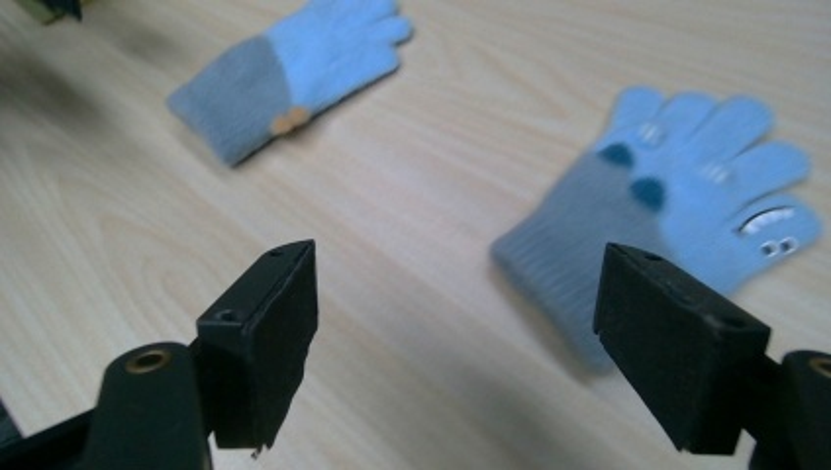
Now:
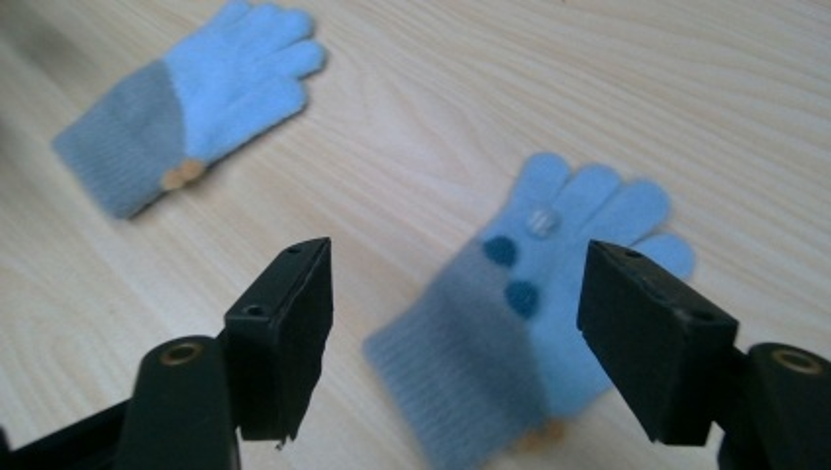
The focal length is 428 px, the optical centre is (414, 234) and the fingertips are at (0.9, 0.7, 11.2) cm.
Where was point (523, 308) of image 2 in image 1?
[655, 199]
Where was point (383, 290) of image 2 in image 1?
[496, 209]
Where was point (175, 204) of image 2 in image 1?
[278, 153]
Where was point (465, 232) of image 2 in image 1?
[569, 156]
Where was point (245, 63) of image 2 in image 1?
[340, 34]
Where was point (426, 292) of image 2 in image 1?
[544, 202]
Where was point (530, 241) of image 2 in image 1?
[642, 150]
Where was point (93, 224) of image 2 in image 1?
[198, 174]
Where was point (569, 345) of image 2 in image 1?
[704, 237]
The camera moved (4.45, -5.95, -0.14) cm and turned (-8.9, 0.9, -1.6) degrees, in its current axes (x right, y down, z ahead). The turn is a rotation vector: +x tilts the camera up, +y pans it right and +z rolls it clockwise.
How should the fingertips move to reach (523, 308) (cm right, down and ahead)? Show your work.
Match in image 1: (655, 199)
Lens distortion: small
With the camera's turn undone = (655, 199) rotated by (8.9, -0.9, 1.6) degrees = (654, 138)
Parallax in y = 138 - 308 = -170 px
Pixels from centre = 138 - 234 = -96 px
Depth = (focal length * move down - pixels from centre * move ahead) / parallax = (428 * (-5.95) - (-96) * (-0.14)) / (-170) = (-2546.6 - 13.44) / (-170) = -2560.04 / (-170) = 15.1 cm
Right of the camera = (x - centre x) * depth / focal length = (523 - 414) * 15.1 / 428 = 3.8 cm
Down from the camera = (y - centre y) * depth / focal length = (308 - 234) * 15.1 / 428 = 2.6 cm
From the fingertips = (right, down, depth) - fingertips = (3.8, 2.6, 15.1) - (0.9, 0.7, 11.2) = (2.9, 1.9, 3.9) cm
Between the fingers? no
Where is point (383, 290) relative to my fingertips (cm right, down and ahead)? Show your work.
Match in image 1: (496, 209)
Lens distortion: small
With the camera's turn undone = (496, 209) rotated by (8.9, -0.9, 1.6) degrees = (492, 144)
Parallax in y = 144 - 290 = -146 px
Pixels from centre = 144 - 234 = -90 px
Depth = (focal length * move down - pixels from centre * move ahead) / parallax = (428 * (-5.95) - (-90) * (-0.14)) / (-146) = (-2546.6 - 12.6) / (-146) = -2559.2 / (-146) = 17.5 cm
Right of the camera = (x - centre x) * depth / focal length = (383 - 414) * 17.5 / 428 = -1.3 cm
Down from the camera = (y - centre y) * depth / focal length = (290 - 234) * 17.5 / 428 = 2.3 cm
From the fingertips = (right, down, depth) - fingertips = (-1.3, 2.3, 17.5) - (0.9, 0.7, 11.2) = (-2.2, 1.6, 6.3) cm
Between the fingers? no
